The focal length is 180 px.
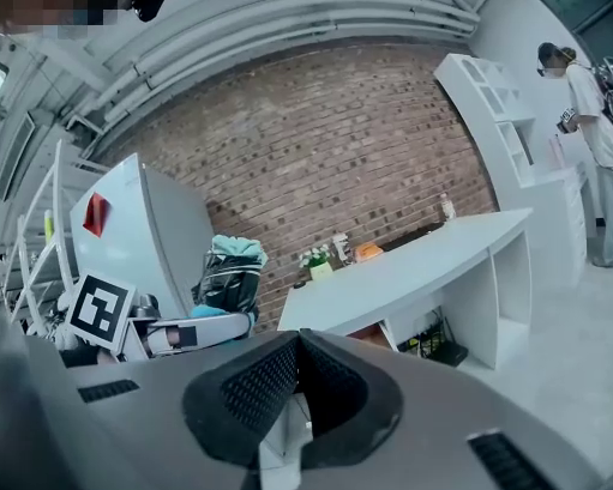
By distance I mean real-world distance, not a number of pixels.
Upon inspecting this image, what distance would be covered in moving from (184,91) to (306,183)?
1.35 metres

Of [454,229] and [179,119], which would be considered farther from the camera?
[179,119]

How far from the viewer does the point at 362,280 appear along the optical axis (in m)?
0.73

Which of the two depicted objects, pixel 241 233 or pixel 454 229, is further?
pixel 241 233

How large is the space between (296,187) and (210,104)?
3.153ft

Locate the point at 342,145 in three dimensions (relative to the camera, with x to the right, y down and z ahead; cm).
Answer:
(24.0, -65.2, 108.8)

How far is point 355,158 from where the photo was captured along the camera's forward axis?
109.2 cm

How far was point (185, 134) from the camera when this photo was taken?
105.5cm

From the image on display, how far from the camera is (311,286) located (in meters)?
0.94

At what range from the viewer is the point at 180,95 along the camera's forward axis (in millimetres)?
1037

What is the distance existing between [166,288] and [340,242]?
2.755 ft

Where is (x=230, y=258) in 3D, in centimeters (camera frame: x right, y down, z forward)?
(-9.4, 1.7, 21.6)

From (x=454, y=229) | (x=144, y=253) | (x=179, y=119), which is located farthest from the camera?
(x=179, y=119)

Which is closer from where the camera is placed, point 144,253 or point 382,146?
point 144,253

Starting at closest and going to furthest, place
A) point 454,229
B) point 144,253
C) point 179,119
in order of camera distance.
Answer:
1. point 144,253
2. point 454,229
3. point 179,119

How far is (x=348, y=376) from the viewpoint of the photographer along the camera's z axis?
67 millimetres

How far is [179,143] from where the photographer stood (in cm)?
105.6

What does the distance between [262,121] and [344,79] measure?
0.73 meters

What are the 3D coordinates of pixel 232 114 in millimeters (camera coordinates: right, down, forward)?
(-525, -932, 1060)

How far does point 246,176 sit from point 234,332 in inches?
43.08

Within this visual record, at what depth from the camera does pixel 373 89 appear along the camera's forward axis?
3.530ft

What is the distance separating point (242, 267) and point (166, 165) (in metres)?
1.41

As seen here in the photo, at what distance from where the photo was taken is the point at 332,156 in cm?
108.9
